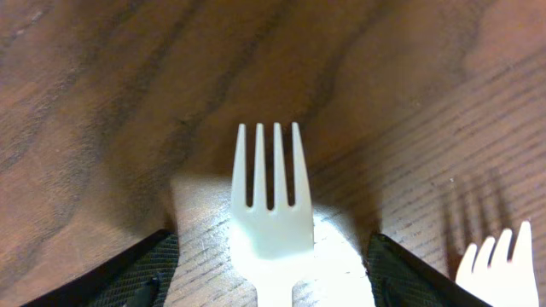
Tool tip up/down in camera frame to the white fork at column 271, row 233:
up
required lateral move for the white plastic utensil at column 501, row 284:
right
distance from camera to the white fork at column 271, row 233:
8.6 cm
